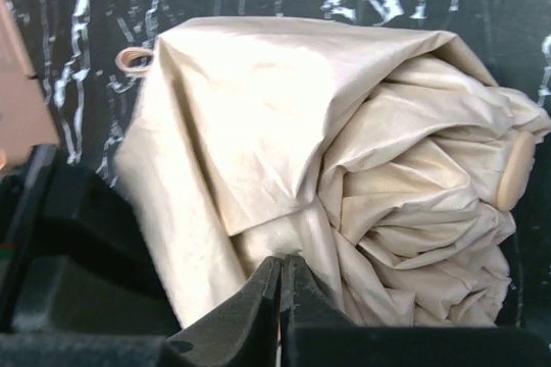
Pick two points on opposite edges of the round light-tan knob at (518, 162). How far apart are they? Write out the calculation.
Real span ~ 2.4 cm
Opposite edges: (503, 210), (529, 132)
Apparent span = sqrt((529 - 503)**2 + (210 - 132)**2) = 82 px
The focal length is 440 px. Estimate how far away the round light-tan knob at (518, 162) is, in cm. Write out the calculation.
Depth = focal length * real span / apparent span = 440 * 2.4 / 82 = 12.9 cm
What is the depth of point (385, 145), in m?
0.120
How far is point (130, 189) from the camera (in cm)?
16.3
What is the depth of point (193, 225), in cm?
14.7
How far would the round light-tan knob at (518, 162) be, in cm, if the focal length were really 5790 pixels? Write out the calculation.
Depth = focal length * real span / apparent span = 5790 * 2.4 / 82 = 169.5 cm
